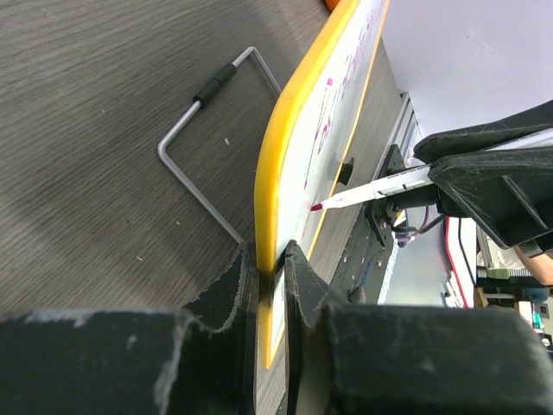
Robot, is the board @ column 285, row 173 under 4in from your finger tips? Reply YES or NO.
YES

